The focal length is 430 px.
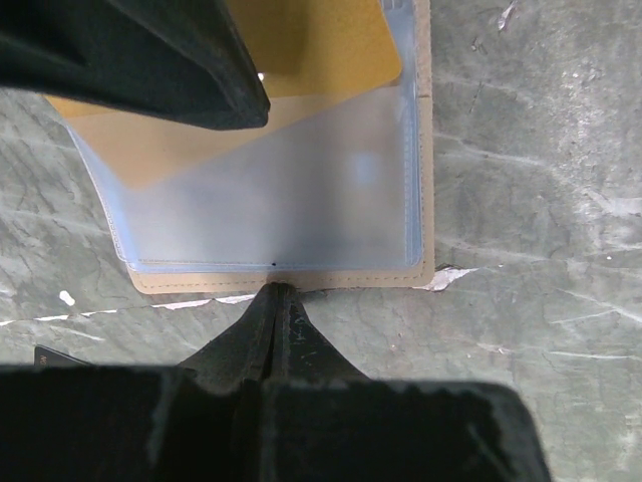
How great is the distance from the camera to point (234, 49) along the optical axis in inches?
2.63

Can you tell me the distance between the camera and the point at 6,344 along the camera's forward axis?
187 millimetres

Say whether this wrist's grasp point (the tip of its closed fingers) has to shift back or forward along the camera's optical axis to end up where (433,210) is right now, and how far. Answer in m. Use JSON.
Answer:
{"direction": "back", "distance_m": 0.019}

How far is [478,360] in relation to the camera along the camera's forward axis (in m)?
0.154

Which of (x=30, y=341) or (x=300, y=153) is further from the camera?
(x=30, y=341)

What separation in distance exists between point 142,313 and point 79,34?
128mm

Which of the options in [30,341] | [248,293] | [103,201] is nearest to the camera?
[103,201]

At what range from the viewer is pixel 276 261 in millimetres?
131

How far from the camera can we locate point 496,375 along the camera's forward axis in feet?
0.512

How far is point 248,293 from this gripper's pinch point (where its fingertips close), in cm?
1.4

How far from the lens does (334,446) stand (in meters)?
0.030

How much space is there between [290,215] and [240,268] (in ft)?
0.085

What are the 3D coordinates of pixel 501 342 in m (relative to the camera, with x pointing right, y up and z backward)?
(0.061, -0.035, -0.149)

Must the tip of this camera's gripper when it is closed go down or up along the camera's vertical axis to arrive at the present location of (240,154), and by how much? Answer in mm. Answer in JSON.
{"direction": "up", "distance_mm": 42}

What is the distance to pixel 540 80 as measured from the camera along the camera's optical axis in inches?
4.32

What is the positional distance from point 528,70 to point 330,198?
58 mm

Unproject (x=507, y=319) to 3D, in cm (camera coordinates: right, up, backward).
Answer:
(6.1, -2.6, -14.4)

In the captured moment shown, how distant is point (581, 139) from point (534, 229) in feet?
0.089

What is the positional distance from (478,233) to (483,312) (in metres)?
0.030

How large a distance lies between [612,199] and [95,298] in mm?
177

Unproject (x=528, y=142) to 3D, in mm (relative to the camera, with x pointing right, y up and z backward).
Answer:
(55, 26, -117)

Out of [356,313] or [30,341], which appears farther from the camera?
[30,341]

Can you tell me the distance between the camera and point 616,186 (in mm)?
120

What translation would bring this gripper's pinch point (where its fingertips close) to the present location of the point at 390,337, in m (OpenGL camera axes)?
(0.038, -0.016, -0.006)

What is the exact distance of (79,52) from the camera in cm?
6.0

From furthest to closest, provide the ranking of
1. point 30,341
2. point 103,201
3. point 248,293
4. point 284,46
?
point 30,341 → point 248,293 → point 103,201 → point 284,46

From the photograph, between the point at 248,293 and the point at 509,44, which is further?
the point at 248,293
